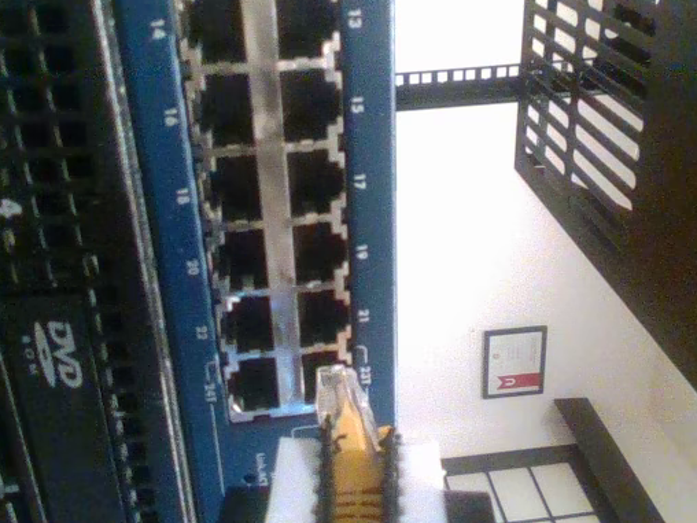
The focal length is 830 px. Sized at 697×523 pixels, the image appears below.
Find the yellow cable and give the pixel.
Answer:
[353,490]

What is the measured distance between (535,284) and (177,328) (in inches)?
198.44

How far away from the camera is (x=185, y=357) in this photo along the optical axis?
16.2 cm

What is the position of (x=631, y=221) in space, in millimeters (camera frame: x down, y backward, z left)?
(-20, -418, -142)

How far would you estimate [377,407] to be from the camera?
174 mm

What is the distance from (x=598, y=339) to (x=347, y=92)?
18.191 ft

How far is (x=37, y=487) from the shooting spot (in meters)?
0.159

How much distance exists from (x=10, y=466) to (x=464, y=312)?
16.418 ft

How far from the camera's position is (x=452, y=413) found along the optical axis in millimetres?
5610

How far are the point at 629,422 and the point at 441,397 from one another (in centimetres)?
132.5

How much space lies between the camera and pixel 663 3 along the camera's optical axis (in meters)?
0.368

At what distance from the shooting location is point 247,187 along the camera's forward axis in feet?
0.497

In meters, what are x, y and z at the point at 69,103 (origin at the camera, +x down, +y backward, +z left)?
(-0.024, -0.128, 0.042)

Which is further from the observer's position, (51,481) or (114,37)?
(51,481)

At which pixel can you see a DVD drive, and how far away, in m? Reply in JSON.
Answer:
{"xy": [56, 361], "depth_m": 0.146}

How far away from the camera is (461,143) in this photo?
14.289 ft

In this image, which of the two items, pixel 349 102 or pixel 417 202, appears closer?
pixel 349 102

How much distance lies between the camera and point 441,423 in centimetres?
566.8

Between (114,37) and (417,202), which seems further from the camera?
(417,202)
